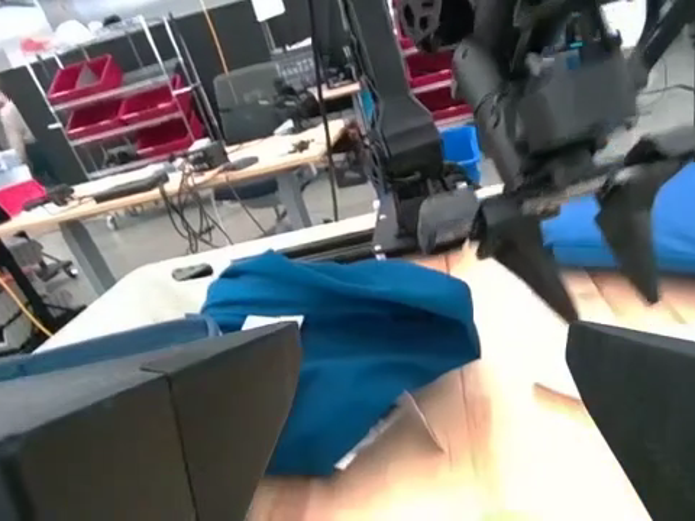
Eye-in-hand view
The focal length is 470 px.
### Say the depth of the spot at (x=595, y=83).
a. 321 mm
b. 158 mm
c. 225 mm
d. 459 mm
c

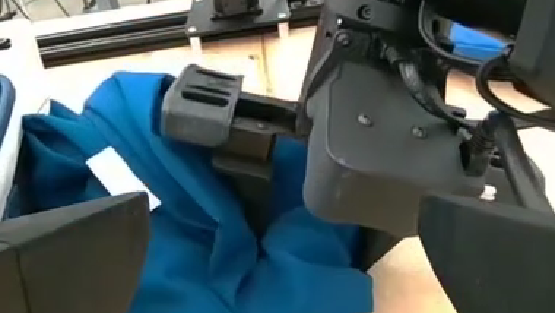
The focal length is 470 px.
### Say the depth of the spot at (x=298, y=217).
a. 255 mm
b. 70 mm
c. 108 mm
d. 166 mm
a

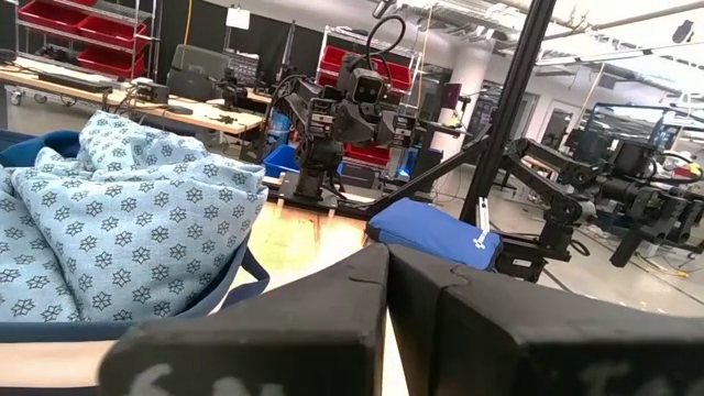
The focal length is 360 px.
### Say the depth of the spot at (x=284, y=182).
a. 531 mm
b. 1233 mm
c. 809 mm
c

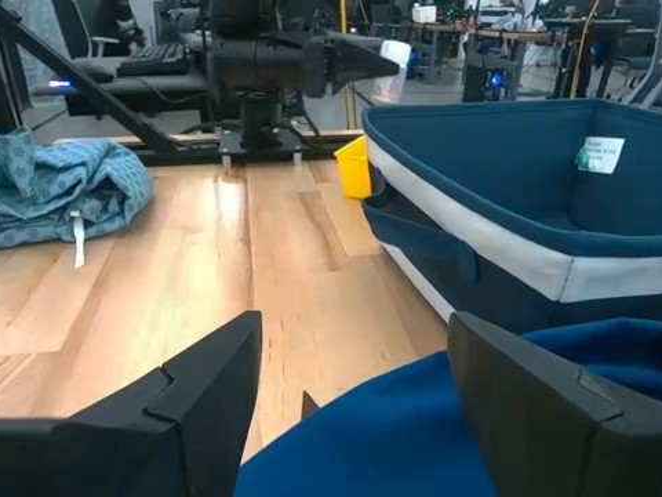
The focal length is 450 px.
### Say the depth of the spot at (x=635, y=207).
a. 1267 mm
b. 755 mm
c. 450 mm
c

